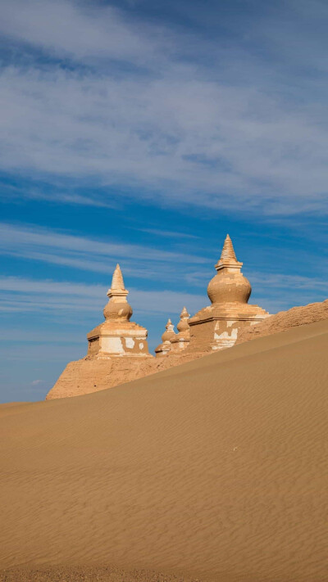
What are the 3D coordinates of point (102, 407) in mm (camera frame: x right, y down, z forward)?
(-1554, 2962, 16859)

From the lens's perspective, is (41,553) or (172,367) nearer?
(41,553)

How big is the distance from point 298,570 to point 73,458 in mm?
6574

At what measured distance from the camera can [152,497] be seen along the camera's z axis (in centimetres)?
921

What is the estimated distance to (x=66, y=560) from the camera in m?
7.25

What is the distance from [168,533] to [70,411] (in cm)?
1013

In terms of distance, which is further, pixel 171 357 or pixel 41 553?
pixel 171 357

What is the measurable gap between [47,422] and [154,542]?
374 inches

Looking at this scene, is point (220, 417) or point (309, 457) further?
point (220, 417)

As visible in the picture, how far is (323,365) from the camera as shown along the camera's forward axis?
14883mm

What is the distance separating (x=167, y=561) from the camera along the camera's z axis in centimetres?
688

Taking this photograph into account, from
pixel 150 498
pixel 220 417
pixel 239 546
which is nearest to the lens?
pixel 239 546

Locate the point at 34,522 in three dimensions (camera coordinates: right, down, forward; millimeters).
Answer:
(-1751, 3127, 8930)

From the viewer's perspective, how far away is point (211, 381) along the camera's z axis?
54.2 feet

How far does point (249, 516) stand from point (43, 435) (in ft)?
26.7

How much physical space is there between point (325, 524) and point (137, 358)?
1110 inches

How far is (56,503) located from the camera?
951cm

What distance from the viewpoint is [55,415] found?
17656mm

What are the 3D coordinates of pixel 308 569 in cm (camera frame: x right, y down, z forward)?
(136, 263, 625)

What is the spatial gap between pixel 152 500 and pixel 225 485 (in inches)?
40.6

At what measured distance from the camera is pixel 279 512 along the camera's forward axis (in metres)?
7.91

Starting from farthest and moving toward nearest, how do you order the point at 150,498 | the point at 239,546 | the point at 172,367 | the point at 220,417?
the point at 172,367, the point at 220,417, the point at 150,498, the point at 239,546

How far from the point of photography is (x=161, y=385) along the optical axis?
727 inches
